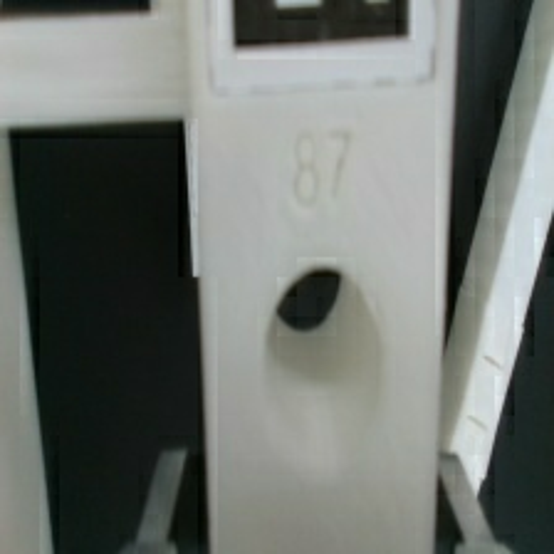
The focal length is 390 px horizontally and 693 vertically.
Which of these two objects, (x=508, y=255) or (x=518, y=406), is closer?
(x=508, y=255)

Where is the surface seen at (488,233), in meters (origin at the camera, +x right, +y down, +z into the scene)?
(0.115, -0.012, 0.218)

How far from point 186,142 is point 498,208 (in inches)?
6.81

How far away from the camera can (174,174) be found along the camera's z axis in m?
0.224

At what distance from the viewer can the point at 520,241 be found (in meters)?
0.205

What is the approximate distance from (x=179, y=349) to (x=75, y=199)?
76 mm

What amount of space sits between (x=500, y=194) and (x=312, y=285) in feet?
0.348

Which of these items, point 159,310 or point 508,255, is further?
point 159,310

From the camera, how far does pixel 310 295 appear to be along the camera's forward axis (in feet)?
0.762

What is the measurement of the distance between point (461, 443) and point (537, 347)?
0.067m

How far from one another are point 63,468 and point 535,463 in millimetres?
289

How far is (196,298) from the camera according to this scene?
23.0cm

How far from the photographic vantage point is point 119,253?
0.744 feet

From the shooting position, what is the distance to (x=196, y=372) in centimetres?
23.3

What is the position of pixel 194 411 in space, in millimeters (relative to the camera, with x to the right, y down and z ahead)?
(-52, 47, 235)

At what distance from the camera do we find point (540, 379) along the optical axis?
0.782ft

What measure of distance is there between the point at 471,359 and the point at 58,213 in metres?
0.235

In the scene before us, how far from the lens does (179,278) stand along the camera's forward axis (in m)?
0.229

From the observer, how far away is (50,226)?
8.79 inches

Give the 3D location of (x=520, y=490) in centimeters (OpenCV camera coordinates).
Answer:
(14.9, 7.6, 24.3)
